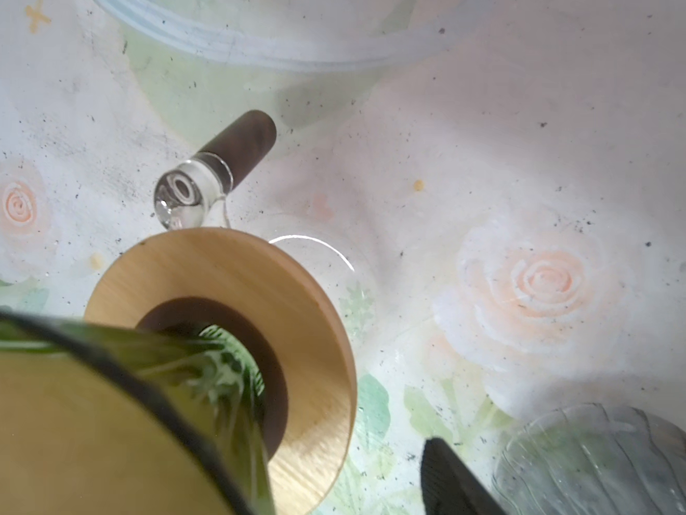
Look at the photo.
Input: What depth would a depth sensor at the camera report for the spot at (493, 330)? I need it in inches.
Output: Approx. 8.4 in.
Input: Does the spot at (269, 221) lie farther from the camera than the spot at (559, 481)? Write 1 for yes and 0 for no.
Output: 1
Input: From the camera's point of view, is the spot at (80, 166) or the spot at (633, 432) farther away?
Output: The spot at (80, 166).
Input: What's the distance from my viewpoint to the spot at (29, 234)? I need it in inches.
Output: Approx. 10.4 in.
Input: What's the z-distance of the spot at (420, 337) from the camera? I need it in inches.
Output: Approx. 8.7 in.
